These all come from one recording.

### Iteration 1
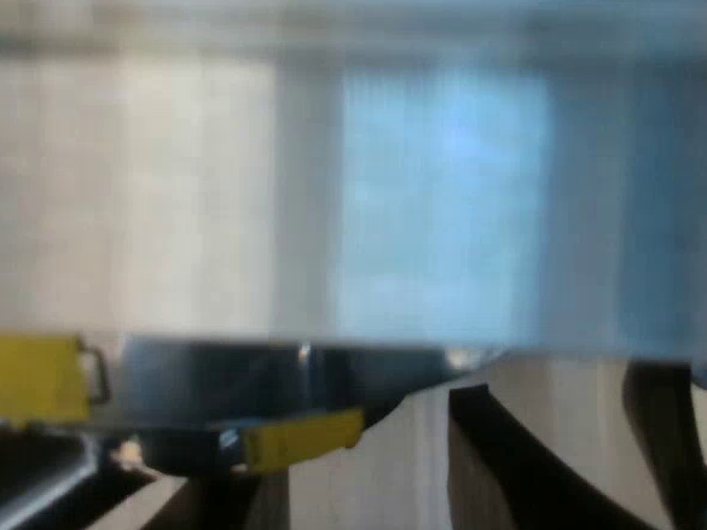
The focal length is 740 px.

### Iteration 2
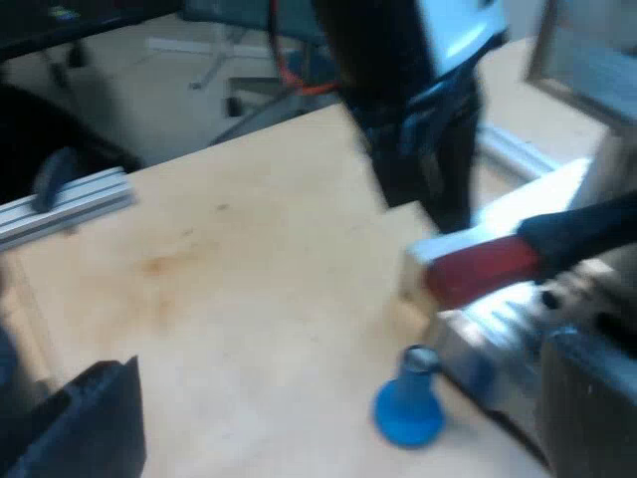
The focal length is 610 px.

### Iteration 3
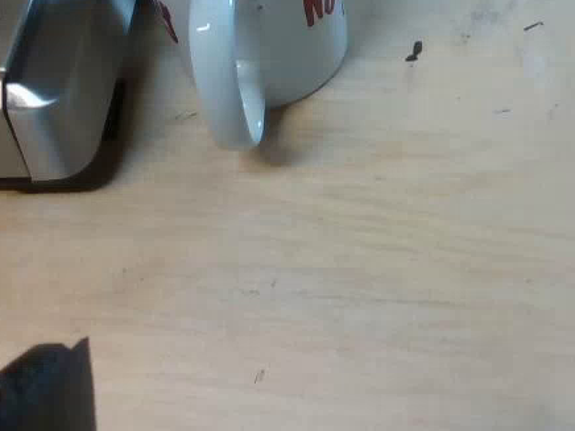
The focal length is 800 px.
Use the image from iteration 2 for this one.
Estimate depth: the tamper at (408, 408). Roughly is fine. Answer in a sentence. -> I'd estimate 41 centimeters.
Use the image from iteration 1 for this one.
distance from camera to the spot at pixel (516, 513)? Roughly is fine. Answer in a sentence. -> The depth is 8 centimeters.
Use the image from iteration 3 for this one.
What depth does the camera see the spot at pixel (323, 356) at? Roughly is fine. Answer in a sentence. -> It's 29 centimeters away.
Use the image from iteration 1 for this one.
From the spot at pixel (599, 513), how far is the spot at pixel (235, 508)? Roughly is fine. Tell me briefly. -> Looks like 4 centimeters.
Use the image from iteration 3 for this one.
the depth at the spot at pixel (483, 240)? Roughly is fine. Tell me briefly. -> Close to 31 centimeters.
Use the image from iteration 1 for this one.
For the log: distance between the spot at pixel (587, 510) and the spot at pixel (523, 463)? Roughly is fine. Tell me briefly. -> Roughly 1 centimeter in a straight line.
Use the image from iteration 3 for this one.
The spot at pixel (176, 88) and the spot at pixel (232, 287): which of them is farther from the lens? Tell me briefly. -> Looks like the spot at pixel (176, 88).
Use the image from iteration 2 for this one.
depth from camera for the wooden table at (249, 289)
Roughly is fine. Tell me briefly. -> Estimated at 52 centimeters.
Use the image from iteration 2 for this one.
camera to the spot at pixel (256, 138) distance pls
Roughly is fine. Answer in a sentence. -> It's about 69 centimeters away.
